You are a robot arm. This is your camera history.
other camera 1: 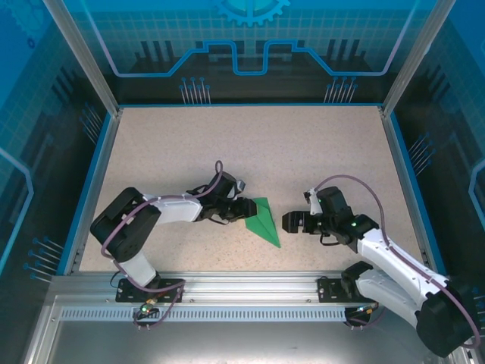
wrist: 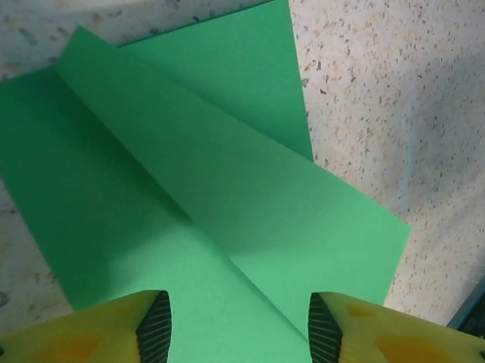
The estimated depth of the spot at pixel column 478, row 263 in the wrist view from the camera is 37.4 centimetres.
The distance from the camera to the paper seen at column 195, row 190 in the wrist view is 10.2 centimetres.
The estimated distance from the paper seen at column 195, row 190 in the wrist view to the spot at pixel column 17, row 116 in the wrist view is 4.5 centimetres.
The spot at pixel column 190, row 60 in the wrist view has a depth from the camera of 9.9 centimetres.
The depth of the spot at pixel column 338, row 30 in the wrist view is 14.2 centimetres.
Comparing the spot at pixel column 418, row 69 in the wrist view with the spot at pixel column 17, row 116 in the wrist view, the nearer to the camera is the spot at pixel column 17, row 116 in the wrist view.
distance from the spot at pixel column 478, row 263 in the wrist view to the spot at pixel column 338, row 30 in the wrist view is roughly 33.1 centimetres
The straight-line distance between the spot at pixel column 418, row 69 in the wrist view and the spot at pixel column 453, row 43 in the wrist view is 4.7 centimetres.
